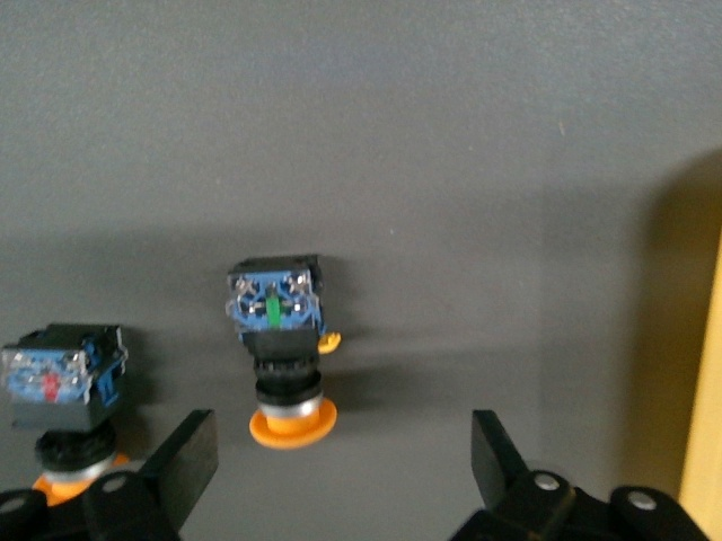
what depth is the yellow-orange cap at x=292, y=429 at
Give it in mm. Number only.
192
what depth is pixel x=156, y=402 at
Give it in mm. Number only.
219
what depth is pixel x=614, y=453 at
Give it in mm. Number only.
227
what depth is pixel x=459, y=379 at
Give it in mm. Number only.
215
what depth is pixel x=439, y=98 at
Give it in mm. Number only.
178
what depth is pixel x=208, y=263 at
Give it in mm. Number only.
199
